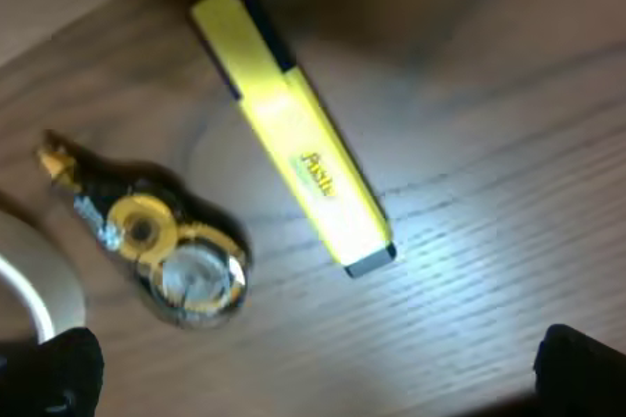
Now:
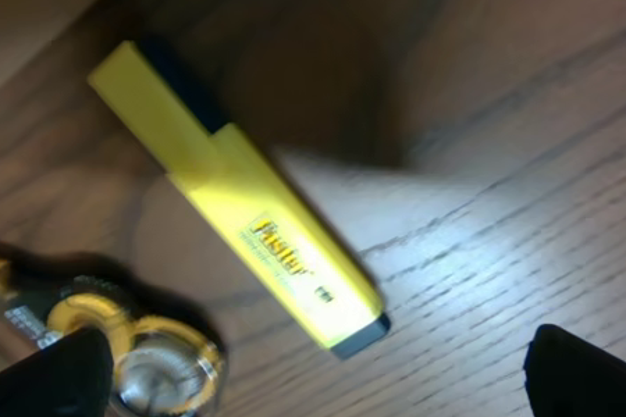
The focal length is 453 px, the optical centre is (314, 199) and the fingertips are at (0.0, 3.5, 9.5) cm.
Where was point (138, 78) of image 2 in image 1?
[231, 15]
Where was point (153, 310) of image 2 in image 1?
[198, 218]
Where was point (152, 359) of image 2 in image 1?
[193, 258]
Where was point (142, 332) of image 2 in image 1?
[186, 236]
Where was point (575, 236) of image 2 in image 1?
[551, 203]
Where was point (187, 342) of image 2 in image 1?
[222, 249]
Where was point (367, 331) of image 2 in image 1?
[377, 257]
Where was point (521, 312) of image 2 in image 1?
[498, 261]
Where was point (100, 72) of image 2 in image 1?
[201, 5]
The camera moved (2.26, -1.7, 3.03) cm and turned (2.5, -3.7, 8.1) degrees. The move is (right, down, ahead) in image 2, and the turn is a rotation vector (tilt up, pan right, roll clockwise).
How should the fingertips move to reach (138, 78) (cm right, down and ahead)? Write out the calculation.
Match in image 1: (231, 15)
Lens distortion: small
Corrected for the turn = (231, 15) rotated by (-2.5, 3.7, -8.1) degrees = (239, 51)
Shift in x = 239 - 138 = 101 px
Pixels from centre = 239 - 314 = -75 px
Depth = (focal length × move right - pixels from centre × move ahead) / shift = (453 × 2.26 - (-75) × 3.03) / 101 = (1023.78 - (-227.25)) / 101 = 1251.03 / 101 = 12.4 cm
Right of the camera = (x - centre x) × depth / focal length = (138 - 314) × 12.4 / 453 = -4.8 cm
Down from the camera = (y - centre y) × depth / focal length = (78 - 199) × 12.4 / 453 = -3.3 cm
Offset = (right, down, depth) - fingertips = (-4.8, -3.3, 12.4) - (0.0, 3.5, 9.5) = (-4.8, -6.8, 2.9) cm
Between the fingers? no
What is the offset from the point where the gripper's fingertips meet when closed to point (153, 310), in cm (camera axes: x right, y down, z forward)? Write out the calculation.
Match in image 1: (198, 218)
Lens distortion: small
Corrected for the turn = (198, 218) rotated by (-2.5, 3.7, -8.1) degrees = (233, 251)
Shift in x = 233 - 153 = 80 px
Pixels from centre = 233 - 314 = -81 px
Depth = (focal length × move right - pixels from centre × move ahead) / shift = (453 × 2.26 - (-81) × 3.03) / 80 = (1023.78 - (-245.43)) / 80 = 1269.21 / 80 = 15.9 cm
Right of the camera = (x - centre x) × depth / focal length = (153 - 314) × 15.9 / 453 = -5.7 cm
Down from the camera = (y - centre y) × depth / focal length = (310 - 199) × 15.9 / 453 = 3.9 cm
Offset = (right, down, depth) - fingertips = (-5.7, 3.9, 15.9) - (0.0, 3.5, 9.5) = (-5.7, 0.4, 6.4) cm
Between the fingers? no
